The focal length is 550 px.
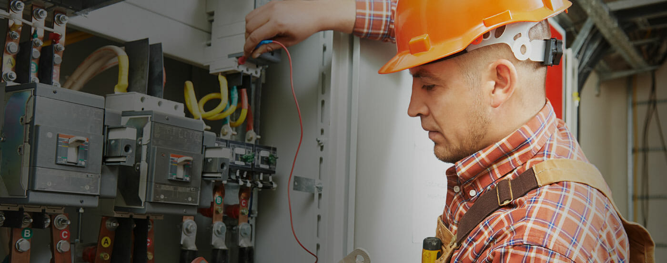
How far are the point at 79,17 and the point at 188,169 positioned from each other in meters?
0.45

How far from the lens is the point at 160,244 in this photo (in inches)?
68.2

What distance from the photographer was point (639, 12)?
371cm

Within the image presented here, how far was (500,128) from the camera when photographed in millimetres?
1036

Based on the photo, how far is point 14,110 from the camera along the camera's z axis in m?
1.08

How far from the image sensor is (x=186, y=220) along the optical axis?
56.8 inches

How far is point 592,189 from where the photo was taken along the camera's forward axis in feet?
3.06

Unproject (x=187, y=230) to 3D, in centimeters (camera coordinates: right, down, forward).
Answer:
(-38, 26, 144)

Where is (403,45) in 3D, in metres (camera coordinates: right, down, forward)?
(0.16, -0.19, 1.23)

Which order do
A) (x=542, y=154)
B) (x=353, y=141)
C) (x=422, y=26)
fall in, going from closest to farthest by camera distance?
(x=542, y=154) → (x=422, y=26) → (x=353, y=141)

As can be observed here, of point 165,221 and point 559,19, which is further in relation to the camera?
point 559,19

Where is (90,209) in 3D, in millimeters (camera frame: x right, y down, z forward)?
(-562, 179, 1261)

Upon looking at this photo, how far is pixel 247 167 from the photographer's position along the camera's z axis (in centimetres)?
154

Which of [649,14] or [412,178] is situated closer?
[412,178]

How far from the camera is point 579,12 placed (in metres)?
3.70

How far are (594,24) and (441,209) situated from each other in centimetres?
262

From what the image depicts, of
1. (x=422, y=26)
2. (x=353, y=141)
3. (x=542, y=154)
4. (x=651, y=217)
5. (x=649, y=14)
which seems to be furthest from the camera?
(x=651, y=217)

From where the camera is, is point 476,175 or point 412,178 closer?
point 476,175

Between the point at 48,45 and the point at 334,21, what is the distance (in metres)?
0.70

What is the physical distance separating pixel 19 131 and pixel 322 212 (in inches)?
30.0

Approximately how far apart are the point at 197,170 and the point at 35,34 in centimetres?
47

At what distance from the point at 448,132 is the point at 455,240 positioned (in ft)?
0.69

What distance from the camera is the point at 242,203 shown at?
5.14 feet
